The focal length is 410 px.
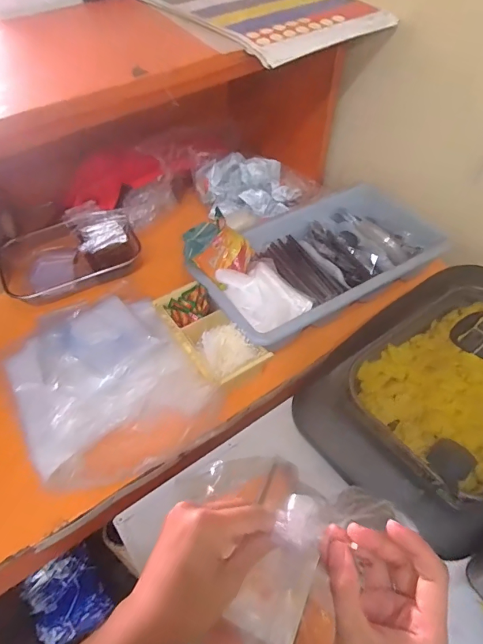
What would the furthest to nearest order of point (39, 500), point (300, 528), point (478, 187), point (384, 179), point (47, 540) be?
point (384, 179)
point (478, 187)
point (39, 500)
point (47, 540)
point (300, 528)

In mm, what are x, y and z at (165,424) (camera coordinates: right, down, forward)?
(-113, 153, 608)

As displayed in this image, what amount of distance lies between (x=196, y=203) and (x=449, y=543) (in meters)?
0.898

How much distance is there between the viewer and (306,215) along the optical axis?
3.170ft

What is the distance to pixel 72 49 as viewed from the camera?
3.011 ft

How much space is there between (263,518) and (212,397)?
34.9cm

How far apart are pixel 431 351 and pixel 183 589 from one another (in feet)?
1.917

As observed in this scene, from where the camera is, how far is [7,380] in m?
0.749

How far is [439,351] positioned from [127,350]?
21.35 inches

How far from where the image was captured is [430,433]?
0.625 metres

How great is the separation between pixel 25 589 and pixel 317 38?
1.382 meters

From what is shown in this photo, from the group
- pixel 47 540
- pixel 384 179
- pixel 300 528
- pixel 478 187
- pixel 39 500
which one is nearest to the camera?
pixel 300 528

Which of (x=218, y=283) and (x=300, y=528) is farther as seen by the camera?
(x=218, y=283)

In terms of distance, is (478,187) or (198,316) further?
(478,187)

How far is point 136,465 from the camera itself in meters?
0.575

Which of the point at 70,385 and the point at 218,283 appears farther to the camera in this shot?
the point at 218,283

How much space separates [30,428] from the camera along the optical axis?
0.672 m

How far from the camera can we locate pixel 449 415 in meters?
0.632

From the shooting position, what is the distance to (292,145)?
1147 mm

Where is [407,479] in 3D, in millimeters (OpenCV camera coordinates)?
(244, 232, 607)

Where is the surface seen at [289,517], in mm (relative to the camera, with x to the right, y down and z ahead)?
(35, 146, 305)

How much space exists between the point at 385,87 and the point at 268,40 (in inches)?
11.98

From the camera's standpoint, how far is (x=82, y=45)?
919 millimetres
